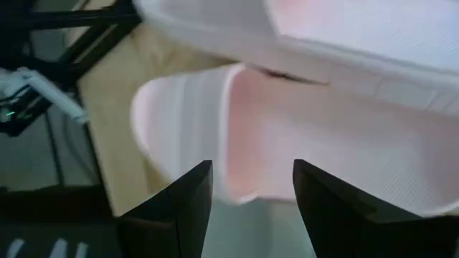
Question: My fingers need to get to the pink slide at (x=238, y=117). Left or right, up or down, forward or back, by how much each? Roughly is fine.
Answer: Left: 1 centimetre, up: 1 centimetre, forward: 6 centimetres.

